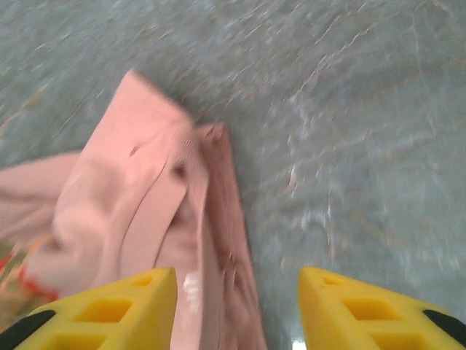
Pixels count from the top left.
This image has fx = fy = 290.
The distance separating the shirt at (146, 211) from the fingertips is 102 mm.
